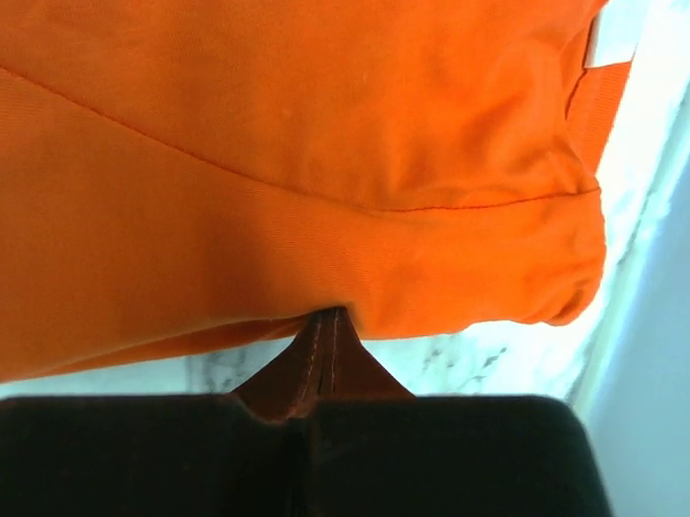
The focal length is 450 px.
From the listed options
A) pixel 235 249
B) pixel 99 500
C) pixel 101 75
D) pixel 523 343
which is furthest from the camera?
pixel 523 343

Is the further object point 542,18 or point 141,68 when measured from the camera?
point 542,18

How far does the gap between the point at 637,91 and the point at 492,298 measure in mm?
108

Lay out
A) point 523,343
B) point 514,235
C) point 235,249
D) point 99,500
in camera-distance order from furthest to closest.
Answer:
point 523,343, point 514,235, point 235,249, point 99,500

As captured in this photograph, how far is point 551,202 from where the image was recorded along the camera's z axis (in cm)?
17.4

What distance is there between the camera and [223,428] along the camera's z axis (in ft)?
0.12

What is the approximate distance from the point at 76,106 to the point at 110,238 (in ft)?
0.10

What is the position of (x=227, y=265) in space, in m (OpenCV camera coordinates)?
(-0.033, 0.002, 0.126)

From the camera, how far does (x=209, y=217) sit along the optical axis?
0.395 ft

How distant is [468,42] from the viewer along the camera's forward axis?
13.2cm

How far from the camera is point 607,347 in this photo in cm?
28.0

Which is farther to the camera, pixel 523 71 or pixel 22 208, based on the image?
pixel 523 71

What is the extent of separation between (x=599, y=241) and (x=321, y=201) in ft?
0.44

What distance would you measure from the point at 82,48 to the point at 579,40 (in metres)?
0.16

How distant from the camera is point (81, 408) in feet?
0.11

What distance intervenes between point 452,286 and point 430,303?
0.036 ft

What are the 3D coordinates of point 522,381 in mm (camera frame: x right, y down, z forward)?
(97, 67, 243)

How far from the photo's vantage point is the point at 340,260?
0.14 metres

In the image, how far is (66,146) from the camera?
0.10m

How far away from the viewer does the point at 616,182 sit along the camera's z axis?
0.21 metres

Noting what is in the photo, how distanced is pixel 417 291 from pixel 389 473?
130 mm

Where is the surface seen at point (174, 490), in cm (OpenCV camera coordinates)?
(-1.2, 1.6, 3.0)

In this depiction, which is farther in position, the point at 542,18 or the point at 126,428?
the point at 542,18
